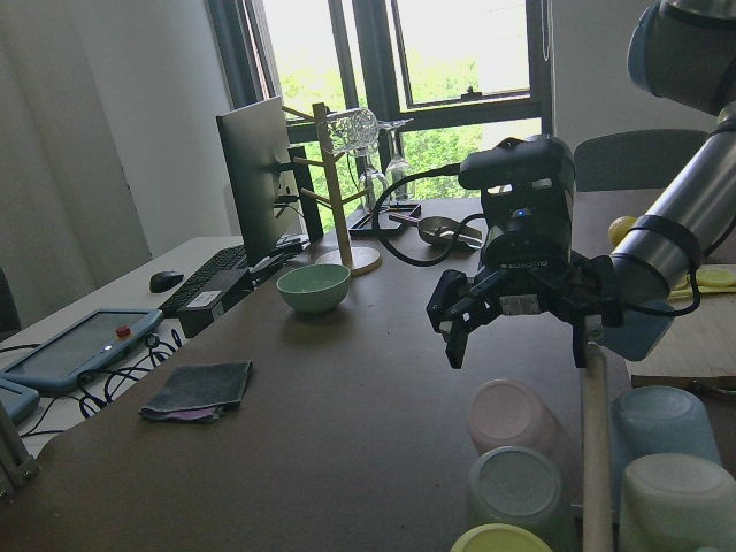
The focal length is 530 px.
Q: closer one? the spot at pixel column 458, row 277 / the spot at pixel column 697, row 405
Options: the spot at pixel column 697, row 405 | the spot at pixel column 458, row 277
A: the spot at pixel column 697, row 405
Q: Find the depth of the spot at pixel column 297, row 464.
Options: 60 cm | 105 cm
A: 60 cm
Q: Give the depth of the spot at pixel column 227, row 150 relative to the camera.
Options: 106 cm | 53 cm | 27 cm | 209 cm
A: 106 cm
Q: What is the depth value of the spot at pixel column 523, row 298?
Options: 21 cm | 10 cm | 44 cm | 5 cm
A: 44 cm
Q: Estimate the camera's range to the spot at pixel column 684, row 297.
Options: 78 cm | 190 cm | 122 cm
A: 78 cm
